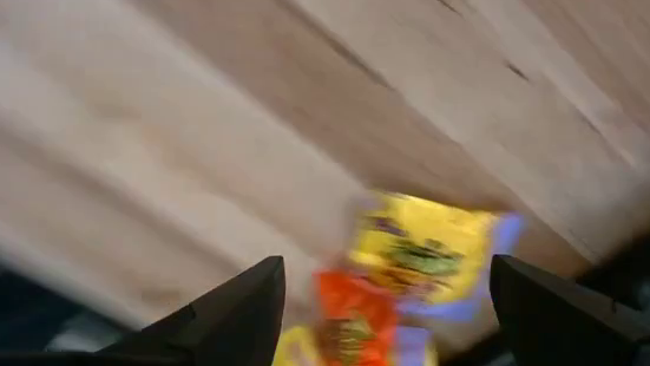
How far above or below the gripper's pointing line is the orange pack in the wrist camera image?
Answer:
Down: 6.8 centimeters
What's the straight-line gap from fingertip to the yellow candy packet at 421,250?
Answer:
Around 8.4 centimeters
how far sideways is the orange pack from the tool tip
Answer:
Left: 1.0 centimeters
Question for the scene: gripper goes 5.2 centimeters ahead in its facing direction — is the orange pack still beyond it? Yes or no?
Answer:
Yes
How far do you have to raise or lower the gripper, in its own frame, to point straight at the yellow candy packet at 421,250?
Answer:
Down: 3.2 centimeters
